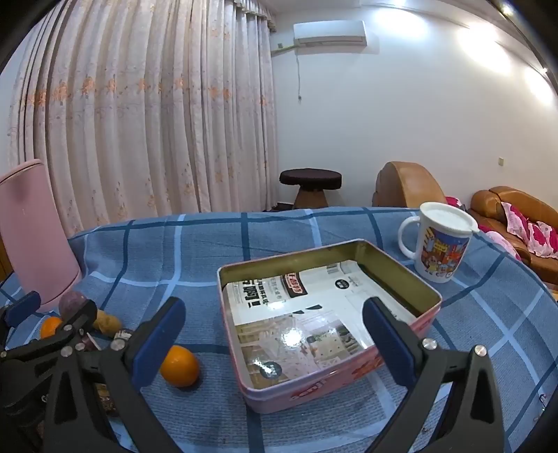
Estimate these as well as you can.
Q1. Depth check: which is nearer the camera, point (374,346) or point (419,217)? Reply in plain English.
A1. Point (374,346), I think.

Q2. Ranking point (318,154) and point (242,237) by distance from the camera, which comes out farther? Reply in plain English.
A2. Point (318,154).

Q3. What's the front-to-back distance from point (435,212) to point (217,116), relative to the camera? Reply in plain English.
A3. It's 1.206 metres deeper.

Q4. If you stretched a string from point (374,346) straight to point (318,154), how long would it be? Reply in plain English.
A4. 2.517 metres

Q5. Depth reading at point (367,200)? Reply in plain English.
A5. The depth is 2.344 metres.

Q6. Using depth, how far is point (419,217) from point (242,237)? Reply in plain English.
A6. Roughly 0.268 metres.

